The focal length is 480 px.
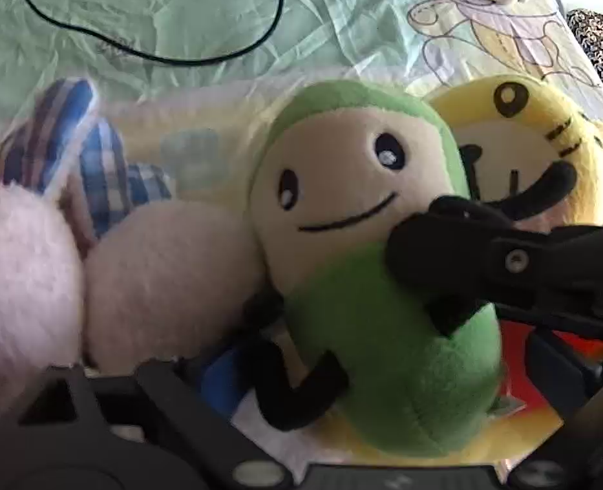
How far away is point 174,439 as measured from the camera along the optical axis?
0.259 ft

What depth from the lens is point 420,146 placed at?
134 mm

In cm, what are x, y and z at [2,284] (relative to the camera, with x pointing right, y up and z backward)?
(-7.5, -1.1, -10.2)

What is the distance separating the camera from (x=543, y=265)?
8.6 cm

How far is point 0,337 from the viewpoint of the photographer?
10.0 cm

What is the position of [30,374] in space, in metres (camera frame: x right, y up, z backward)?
(-0.071, -0.033, -0.106)

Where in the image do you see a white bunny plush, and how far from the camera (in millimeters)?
(64, 278), 113 millimeters

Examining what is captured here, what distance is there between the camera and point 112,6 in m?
0.297

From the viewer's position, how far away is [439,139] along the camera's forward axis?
138 mm

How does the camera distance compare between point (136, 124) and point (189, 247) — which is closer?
point (189, 247)

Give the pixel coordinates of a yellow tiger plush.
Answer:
[530,149]

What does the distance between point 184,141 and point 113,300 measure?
148 millimetres

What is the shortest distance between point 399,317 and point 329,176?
43 mm

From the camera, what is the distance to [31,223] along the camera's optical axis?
0.384 feet

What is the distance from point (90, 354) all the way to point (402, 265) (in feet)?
0.297

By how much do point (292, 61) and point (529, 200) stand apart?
0.625 feet

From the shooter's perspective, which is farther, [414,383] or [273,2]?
[273,2]

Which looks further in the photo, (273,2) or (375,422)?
(273,2)

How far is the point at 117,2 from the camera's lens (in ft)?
0.981
